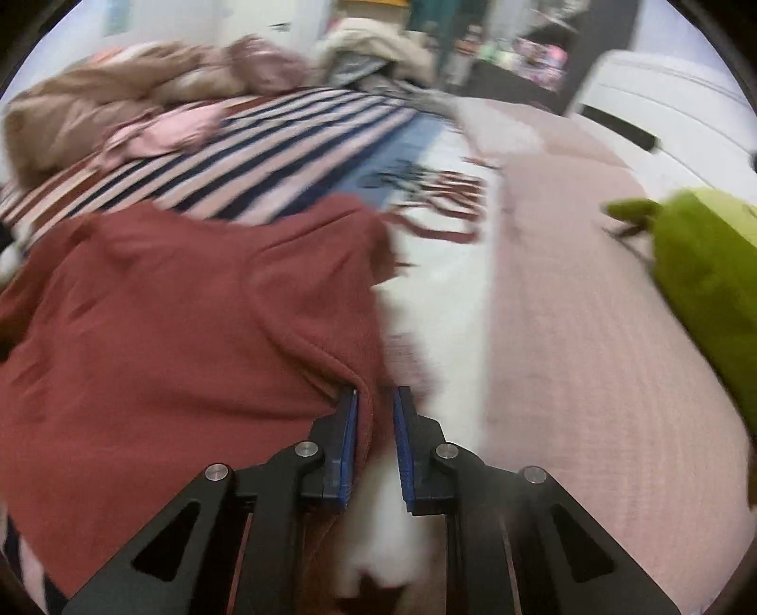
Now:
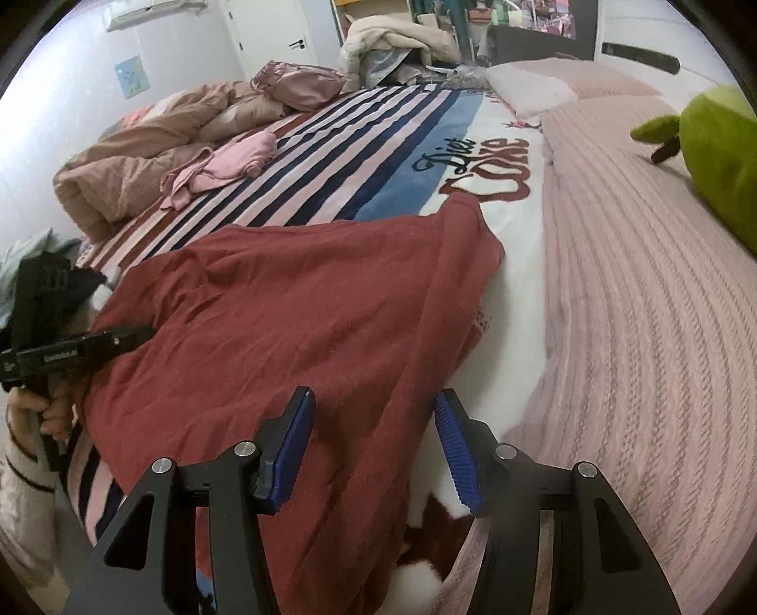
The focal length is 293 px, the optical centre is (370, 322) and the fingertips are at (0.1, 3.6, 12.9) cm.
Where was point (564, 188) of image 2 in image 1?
[522, 243]
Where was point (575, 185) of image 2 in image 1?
[534, 243]
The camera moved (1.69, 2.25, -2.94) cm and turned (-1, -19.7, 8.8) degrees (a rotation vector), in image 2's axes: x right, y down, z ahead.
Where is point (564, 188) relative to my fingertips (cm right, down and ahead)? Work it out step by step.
Match in image 1: (522, 243)
Lens distortion: too large to triangulate
Depth by eye: about 20.1 cm
Right of the camera: about 17.5 cm
Down from the camera: about -12.2 cm
Offset = (right, down, depth) - fingertips = (17.5, -12.2, 20.1) - (0.1, 3.6, 12.9) = (17.4, -15.8, 7.2) cm
Would closing now pinch that exact spot? no
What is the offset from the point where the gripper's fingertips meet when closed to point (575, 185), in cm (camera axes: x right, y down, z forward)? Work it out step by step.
Match in image 1: (534, 243)
Lens distortion: too large to triangulate
Depth by eye: about 18.4 cm
Right of the camera: about 17.6 cm
Down from the camera: about -11.8 cm
Offset = (right, down, depth) - fingertips = (17.6, -11.8, 18.4) - (0.1, 3.6, 12.9) = (17.5, -15.4, 5.5) cm
Would closing now pinch that exact spot? no
